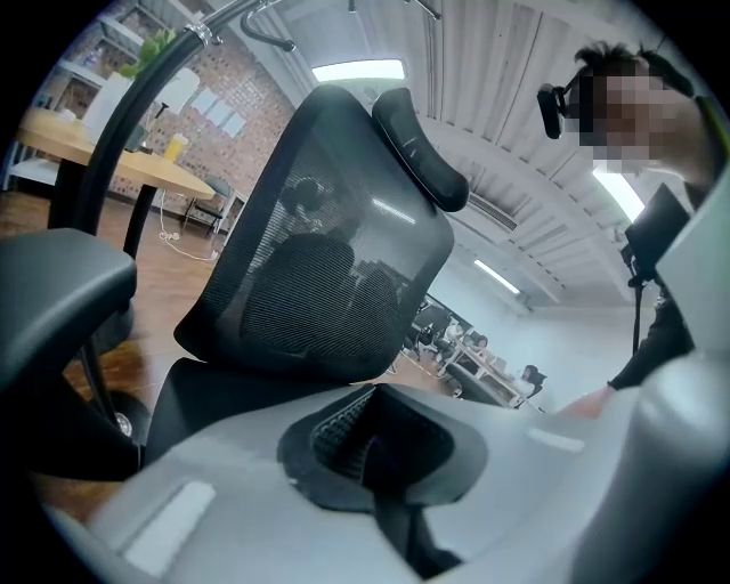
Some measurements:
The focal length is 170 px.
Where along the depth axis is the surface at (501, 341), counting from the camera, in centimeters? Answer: The depth is 332.4 centimeters.
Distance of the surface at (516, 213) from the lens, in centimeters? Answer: The camera is 193.4 centimeters from the surface at (516, 213).
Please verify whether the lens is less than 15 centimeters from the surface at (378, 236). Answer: No.
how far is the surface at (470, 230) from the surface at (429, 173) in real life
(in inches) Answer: That's roughly 117.8 inches.
